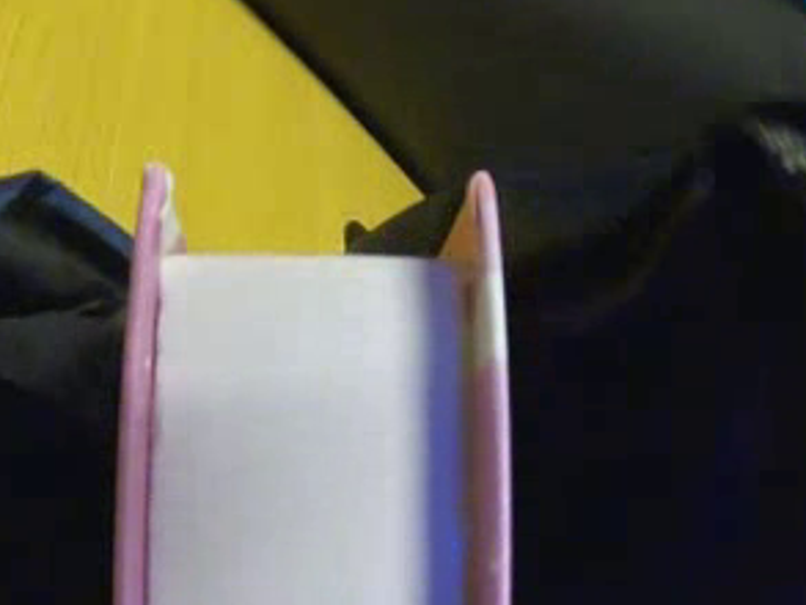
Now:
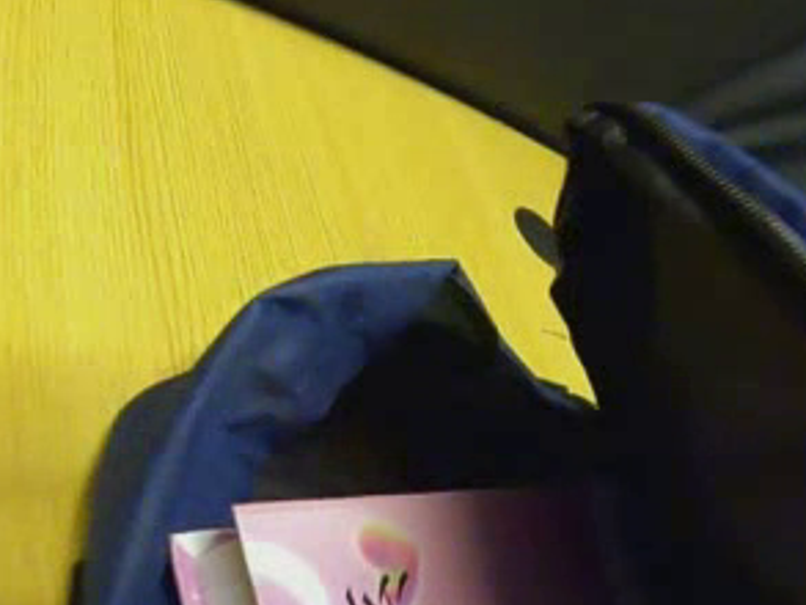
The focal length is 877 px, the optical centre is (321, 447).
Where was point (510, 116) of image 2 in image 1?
[375, 125]
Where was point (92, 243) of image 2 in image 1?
out of view
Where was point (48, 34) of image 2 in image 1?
out of view
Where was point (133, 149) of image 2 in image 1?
out of view
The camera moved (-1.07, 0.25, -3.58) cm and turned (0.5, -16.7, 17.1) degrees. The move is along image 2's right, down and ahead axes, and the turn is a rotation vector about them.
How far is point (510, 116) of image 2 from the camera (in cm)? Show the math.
Same point in image 1: (375, 125)
Lens distortion: too large to triangulate
Estimated depth ≈ 63.0 cm
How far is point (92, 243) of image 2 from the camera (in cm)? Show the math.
Same point in image 1: out of view, so can't triangulate
Estimated depth ≈ 33.0 cm
